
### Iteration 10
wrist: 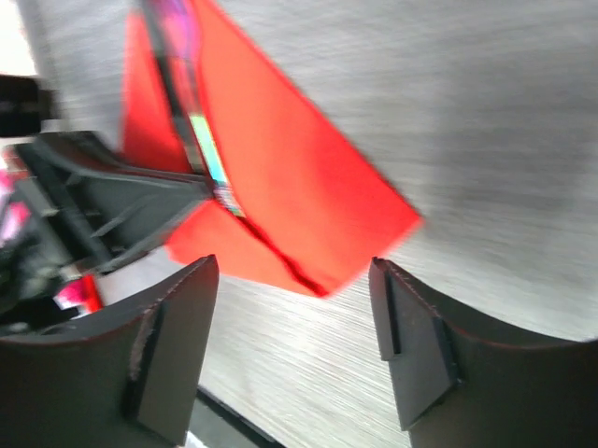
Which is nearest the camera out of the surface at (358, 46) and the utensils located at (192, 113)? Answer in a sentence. Comparing the surface at (358, 46) and the utensils located at (192, 113), the smaller distance from the camera belongs to the surface at (358, 46).
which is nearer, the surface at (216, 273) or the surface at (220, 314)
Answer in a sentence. In the comparison between the surface at (216, 273) and the surface at (220, 314), the closer to the camera is the surface at (216, 273).
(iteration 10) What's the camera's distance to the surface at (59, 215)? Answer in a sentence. The depth of the surface at (59, 215) is 237 mm.

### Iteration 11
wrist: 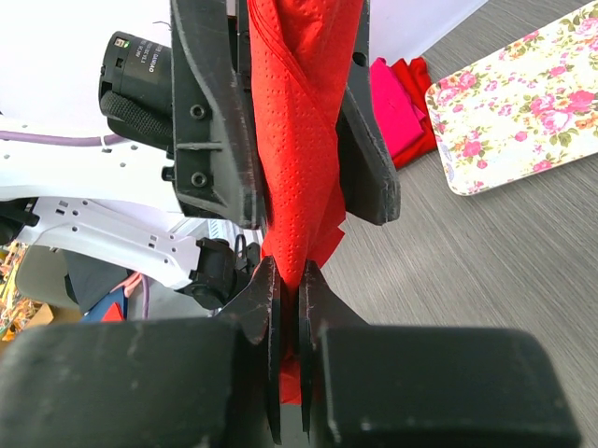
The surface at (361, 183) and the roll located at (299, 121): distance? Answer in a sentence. The 3D distance between the surface at (361, 183) and the roll located at (299, 121) comes to 40 mm.
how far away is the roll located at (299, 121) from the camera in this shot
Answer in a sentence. The camera's distance to the roll located at (299, 121) comes out to 100 mm.
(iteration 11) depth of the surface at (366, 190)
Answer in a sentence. The distance between the lens and the surface at (366, 190) is 127 mm.
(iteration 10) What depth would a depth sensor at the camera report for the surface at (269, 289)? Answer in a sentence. The estimated depth of the surface at (269, 289) from the camera is 250 mm.
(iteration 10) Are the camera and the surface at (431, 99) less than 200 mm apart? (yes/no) Yes.
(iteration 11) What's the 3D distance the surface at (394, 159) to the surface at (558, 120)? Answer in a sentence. Going straight from the surface at (394, 159) to the surface at (558, 120) covers 198 mm.
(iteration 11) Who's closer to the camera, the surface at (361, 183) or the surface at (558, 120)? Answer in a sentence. Measured from the camera, the closer of the surface at (361, 183) and the surface at (558, 120) is the surface at (361, 183).
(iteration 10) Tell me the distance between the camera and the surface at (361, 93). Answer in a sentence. The surface at (361, 93) appears at a camera distance of 146 mm.
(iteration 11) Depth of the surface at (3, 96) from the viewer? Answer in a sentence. Looking through the camera, the surface at (3, 96) is about 568 mm away.
